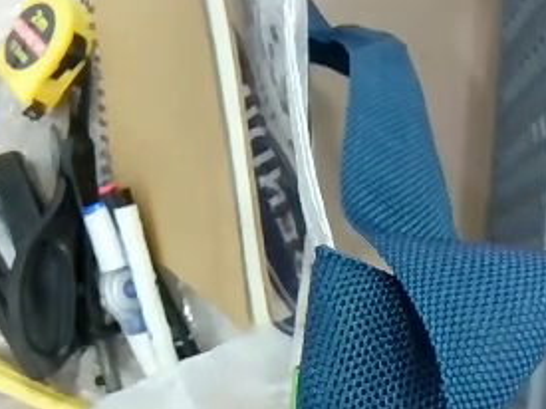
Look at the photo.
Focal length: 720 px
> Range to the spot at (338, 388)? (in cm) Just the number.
11.1
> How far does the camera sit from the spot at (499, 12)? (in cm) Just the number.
39.1
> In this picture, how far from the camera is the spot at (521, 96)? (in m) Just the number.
0.316
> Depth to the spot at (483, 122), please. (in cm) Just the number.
37.9
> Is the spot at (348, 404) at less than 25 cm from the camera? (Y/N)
Y
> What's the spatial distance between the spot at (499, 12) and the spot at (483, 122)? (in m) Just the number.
0.068
